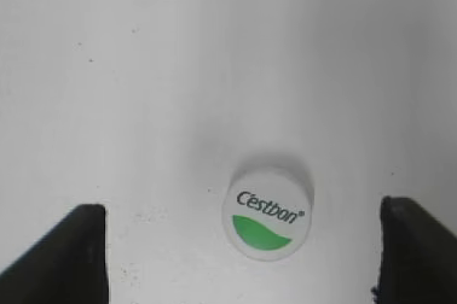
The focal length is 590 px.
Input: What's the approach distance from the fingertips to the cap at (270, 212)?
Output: It's 64 mm.
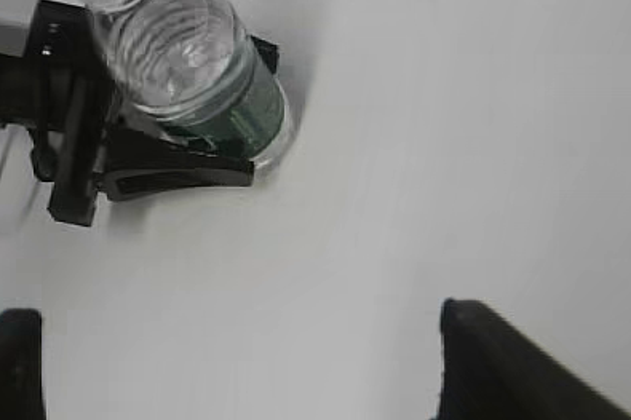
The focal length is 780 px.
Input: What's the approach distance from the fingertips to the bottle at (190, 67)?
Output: It's 209 mm.
